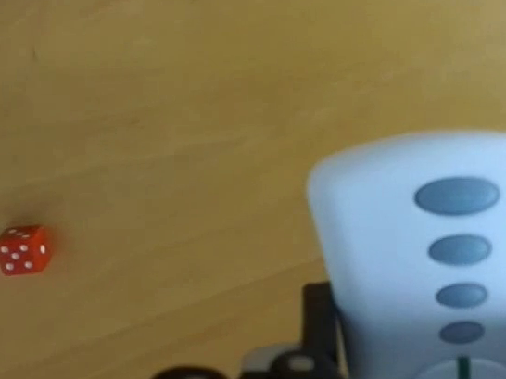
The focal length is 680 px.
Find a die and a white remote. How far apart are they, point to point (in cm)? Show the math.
Die: at (23, 251), depth ≈ 26.8 cm
White remote: at (456, 275), depth ≈ 14.3 cm
Offset in the image plane ≈ 14.4 cm
Depth offset = 26.8 - 14.3 = 12.5 cm
Total distance = sqrt(offset in the image plane^2 + depth offset^2) = sqrt(14.4^2 + 12.5^2) = 19.1 cm
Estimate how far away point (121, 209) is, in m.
0.280
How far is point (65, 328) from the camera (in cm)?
30.3
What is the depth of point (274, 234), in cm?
29.0
